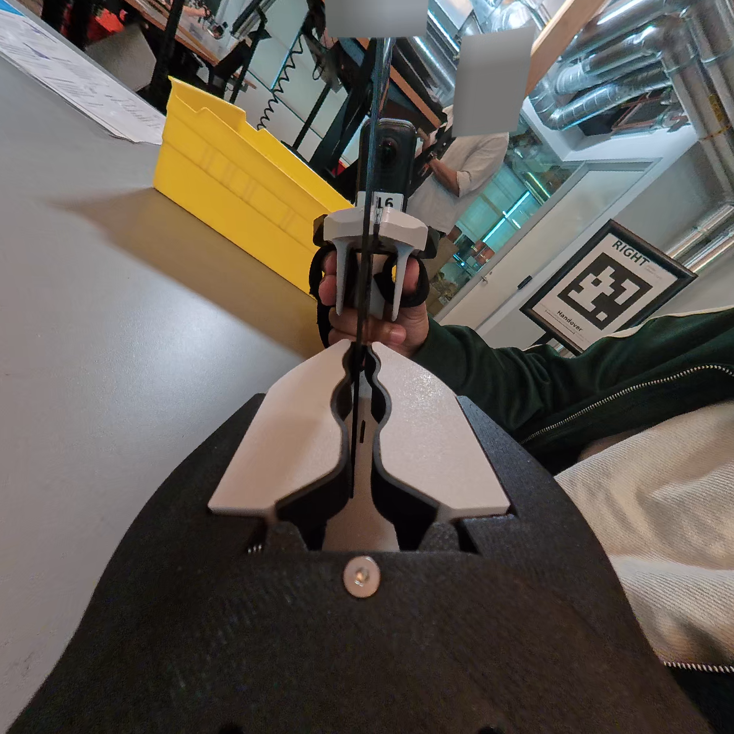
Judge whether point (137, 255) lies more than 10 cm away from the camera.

yep

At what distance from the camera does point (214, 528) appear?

6.1 cm

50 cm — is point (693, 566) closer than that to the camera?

yep

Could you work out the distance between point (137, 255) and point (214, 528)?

26.4 cm

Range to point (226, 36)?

338.5 cm

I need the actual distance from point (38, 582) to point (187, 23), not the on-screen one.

470.0 cm

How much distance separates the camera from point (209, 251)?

31.9 cm

